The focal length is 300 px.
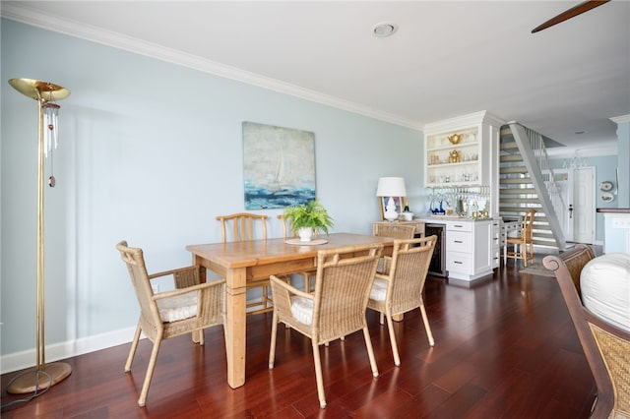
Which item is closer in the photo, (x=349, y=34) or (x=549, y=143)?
(x=349, y=34)

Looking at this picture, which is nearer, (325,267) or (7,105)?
(325,267)

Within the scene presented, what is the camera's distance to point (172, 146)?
2.70 metres

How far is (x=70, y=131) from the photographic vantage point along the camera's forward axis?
226cm

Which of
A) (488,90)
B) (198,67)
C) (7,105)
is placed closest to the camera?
(7,105)

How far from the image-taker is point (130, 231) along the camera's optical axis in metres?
2.49

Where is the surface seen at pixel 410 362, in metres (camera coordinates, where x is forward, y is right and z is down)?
(2.13, 0.68, 1.08)

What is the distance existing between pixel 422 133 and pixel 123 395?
530cm

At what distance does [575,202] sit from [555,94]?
5.93 m

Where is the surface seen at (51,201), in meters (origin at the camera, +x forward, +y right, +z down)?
(2.20, -1.92, -0.06)

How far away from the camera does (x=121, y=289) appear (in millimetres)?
2457

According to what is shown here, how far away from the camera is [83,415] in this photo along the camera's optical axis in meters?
1.62

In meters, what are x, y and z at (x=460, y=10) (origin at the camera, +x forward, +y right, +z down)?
(2.10, 1.01, -1.38)

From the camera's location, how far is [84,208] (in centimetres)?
231

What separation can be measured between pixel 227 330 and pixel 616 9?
346 cm

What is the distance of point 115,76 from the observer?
2.44m

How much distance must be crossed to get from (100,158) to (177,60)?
109cm

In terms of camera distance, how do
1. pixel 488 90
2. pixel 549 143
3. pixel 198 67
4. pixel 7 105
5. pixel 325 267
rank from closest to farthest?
pixel 325 267 < pixel 7 105 < pixel 198 67 < pixel 488 90 < pixel 549 143

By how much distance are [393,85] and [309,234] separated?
6.71 ft

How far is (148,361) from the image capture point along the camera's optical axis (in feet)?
7.15

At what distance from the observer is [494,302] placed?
3.41 m

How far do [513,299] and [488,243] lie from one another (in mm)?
1188

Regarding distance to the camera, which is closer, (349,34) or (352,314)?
(352,314)
